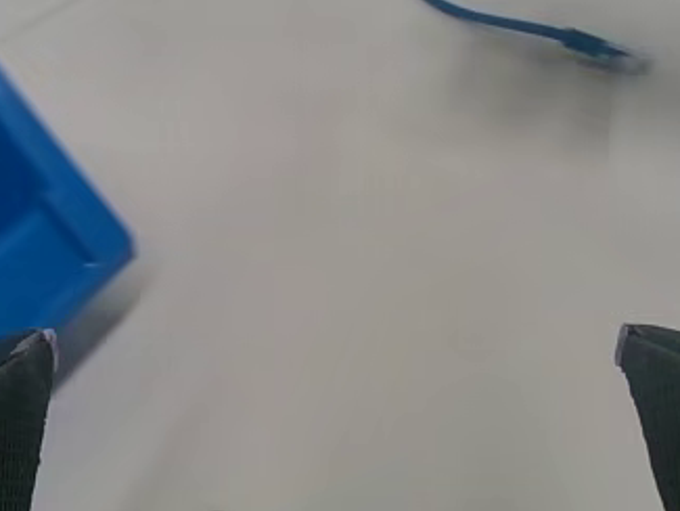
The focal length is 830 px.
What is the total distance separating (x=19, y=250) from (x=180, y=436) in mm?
61

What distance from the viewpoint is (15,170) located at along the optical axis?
8.05 inches

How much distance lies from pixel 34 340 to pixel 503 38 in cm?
34.1

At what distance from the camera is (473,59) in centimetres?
38.2

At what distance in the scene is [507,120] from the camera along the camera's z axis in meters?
0.340

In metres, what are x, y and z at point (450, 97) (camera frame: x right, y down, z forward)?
(0.046, -0.066, 0.354)

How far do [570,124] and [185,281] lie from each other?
176mm

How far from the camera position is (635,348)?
103 millimetres

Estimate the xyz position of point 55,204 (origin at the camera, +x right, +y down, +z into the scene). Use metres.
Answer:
(-0.071, -0.013, 0.201)

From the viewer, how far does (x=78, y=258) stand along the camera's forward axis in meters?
0.206

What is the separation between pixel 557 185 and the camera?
305 millimetres

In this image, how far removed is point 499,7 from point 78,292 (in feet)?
0.967

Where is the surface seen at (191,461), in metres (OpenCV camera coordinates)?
(-0.037, 0.051, 0.200)

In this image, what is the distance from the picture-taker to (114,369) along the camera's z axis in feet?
0.727

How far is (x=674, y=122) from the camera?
34.2cm

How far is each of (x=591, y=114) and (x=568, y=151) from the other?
0.110ft

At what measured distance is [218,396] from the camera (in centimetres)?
21.6

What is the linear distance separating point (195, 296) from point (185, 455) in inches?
2.27
